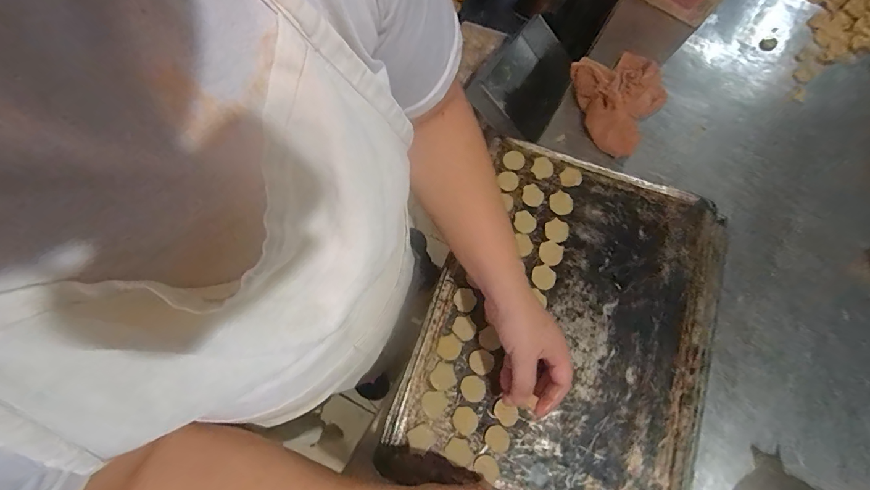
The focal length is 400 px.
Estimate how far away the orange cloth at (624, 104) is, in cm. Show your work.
Edges: (624, 52), (624, 157)
Real size ~ 16.9 cm
Size in pixels = 157 - 52 = 105 px
Depth = focal length * real size / size in pixels = 400 * 16.9 / 105 = 64.4 cm
